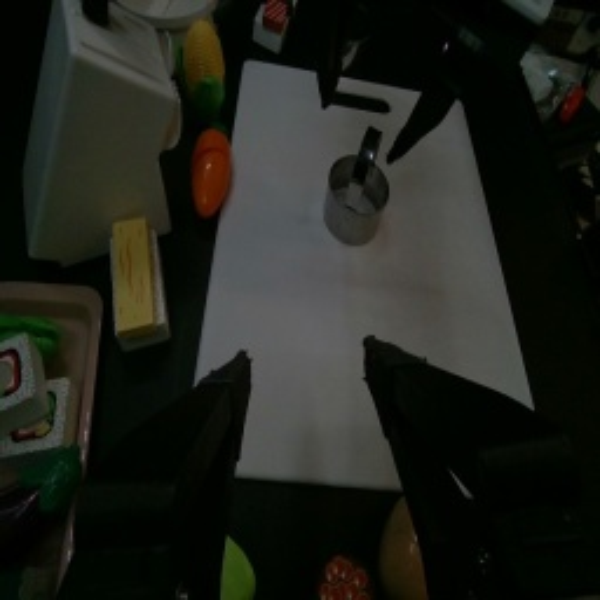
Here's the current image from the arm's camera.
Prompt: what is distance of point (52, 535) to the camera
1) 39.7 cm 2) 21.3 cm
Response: 2

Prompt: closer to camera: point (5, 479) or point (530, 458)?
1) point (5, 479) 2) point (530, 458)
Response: 2

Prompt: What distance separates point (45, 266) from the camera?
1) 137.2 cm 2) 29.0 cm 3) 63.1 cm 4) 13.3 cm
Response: 2

